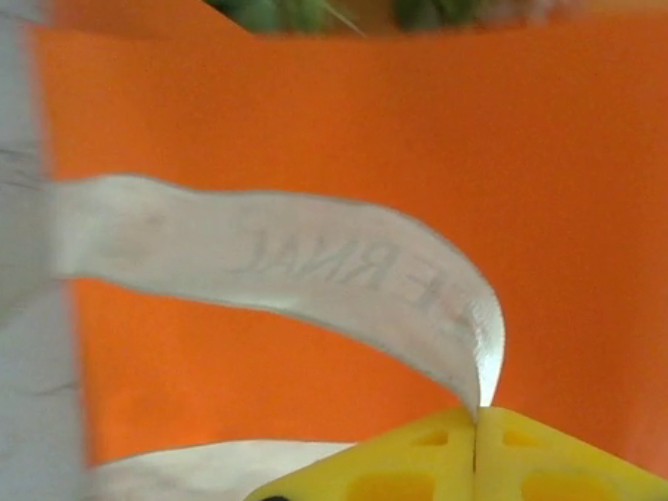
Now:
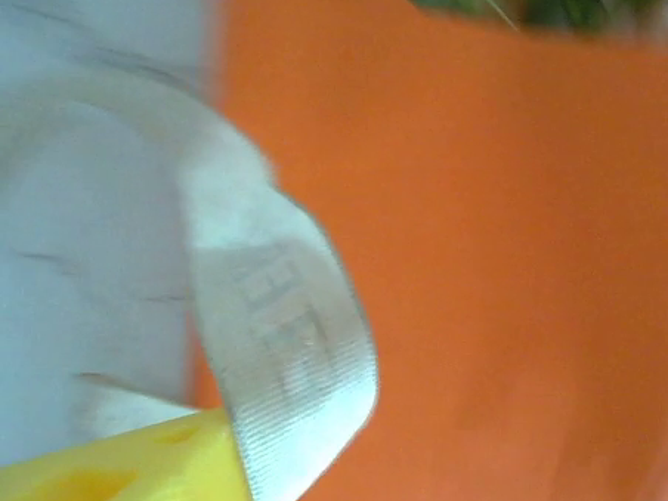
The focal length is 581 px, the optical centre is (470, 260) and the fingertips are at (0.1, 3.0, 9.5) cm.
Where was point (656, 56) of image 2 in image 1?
[536, 29]
